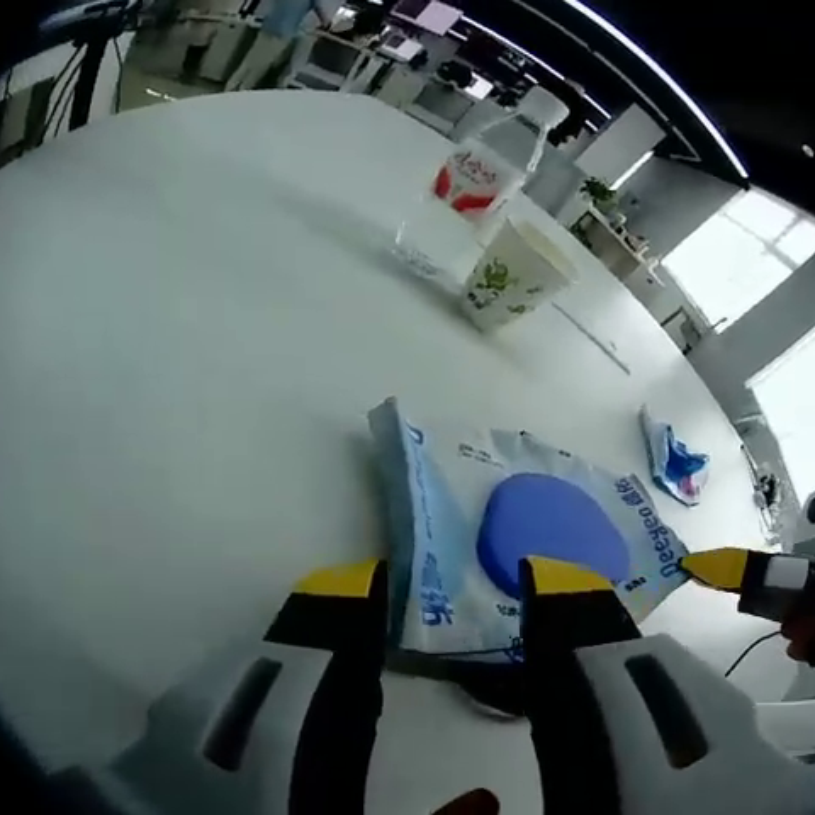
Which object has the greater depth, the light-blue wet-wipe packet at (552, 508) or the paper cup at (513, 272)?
The paper cup.
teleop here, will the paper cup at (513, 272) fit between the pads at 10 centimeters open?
Yes.
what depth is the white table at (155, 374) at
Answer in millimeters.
114 millimeters.
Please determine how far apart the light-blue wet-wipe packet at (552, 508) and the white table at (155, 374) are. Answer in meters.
0.207 meters.
